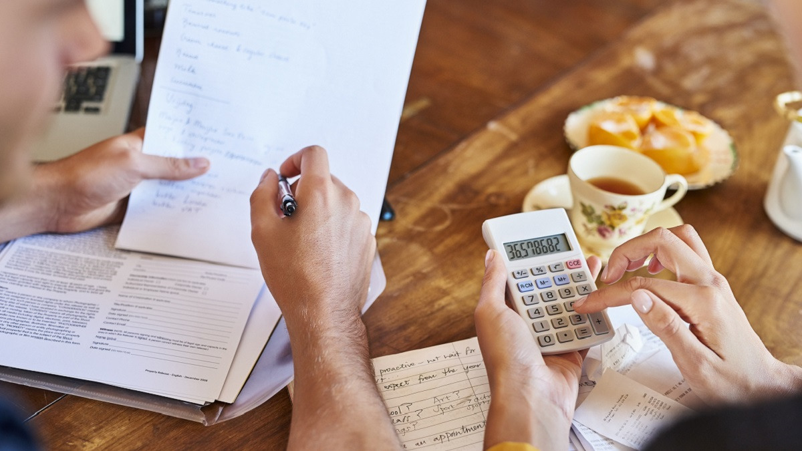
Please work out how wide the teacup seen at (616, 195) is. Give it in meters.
0.09 meters

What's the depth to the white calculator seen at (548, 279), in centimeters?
76 centimeters

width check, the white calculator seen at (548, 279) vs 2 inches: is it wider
yes

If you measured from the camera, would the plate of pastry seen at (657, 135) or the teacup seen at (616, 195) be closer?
the teacup

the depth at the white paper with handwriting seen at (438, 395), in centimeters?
73 centimeters

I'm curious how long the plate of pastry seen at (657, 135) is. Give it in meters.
0.17 meters

